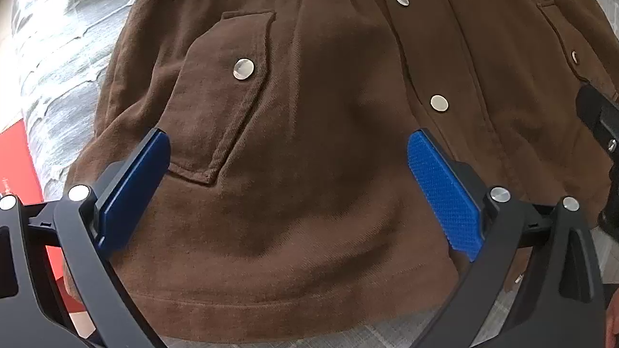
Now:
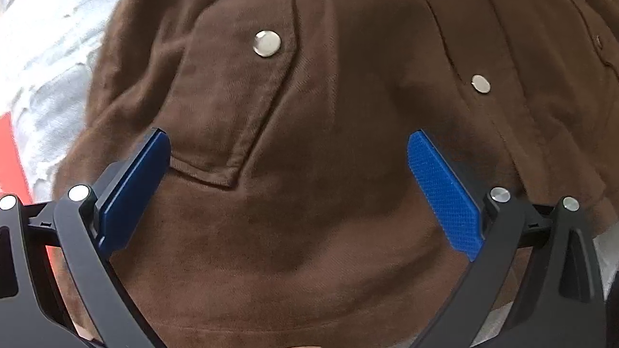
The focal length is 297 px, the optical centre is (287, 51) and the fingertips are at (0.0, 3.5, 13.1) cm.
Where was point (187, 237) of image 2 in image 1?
[174, 225]
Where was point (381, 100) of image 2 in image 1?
[337, 116]
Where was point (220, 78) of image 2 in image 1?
[205, 97]
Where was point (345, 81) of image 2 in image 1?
[306, 100]
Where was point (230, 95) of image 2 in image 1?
[212, 110]
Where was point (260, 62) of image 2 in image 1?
[237, 84]
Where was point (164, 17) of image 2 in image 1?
[163, 44]
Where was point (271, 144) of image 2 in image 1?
[243, 150]
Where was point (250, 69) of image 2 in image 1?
[229, 90]
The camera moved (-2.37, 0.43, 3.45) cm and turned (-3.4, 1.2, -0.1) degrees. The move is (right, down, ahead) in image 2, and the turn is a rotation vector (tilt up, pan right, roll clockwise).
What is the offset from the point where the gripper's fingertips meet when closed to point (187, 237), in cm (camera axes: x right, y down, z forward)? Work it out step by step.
Same point in image 1: (174, 225)
Lens distortion: large, but it has little effect on this depth
Without the rotation = (174, 225) rotated by (3.4, -1.2, 0.1) degrees = (170, 203)
Disparity in y = 203 − 237 = -34 px
Pixels from centre = 203 − 51 = 152 px
Depth = (focal length × move down − pixels from centre × move ahead) ÷ disparity = (297 × 0.43 − 152 × 3.45) ÷ (-34) = (127.71 − 524.4) ÷ (-34) = -396.69 ÷ (-34) = 11.7 cm
Right of the camera ≈ -4.8 cm
Down from the camera ≈ 9.1 cm
From the fingertips = (right, down, depth) − fingertips = (-4.8, 9.1, 11.7) − (0.0, 3.5, 13.1) = (-4.8, 5.6, -1.4) cm
Between the fingers? no
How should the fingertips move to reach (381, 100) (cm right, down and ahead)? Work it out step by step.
Same point in image 1: (337, 116)
Lens distortion: small
Without the rotation = (337, 116) rotated by (3.4, -1.2, 0.1) degrees = (330, 98)
Disparity in x = 330 − 381 = -51 px
Pixels from centre = 330 − 287 = 43 px
Depth = (focal length × move right − pixels from centre × move ahead) ÷ disparity = (297 × (-2.37) − 43 × 3.45) ÷ (-51) = (-703.89 − 148.35) ÷ (-51) = -852.24 ÷ (-51) = 16.7 cm
Right of the camera ≈ 5.5 cm
Down from the camera ≈ 2.9 cm
From the fingertips = (right, down, depth) − fingertips = (5.5, 2.9, 16.7) − (0.0, 3.5, 13.1) = (5.5, -0.6, 3.6) cm
Between the fingers? no
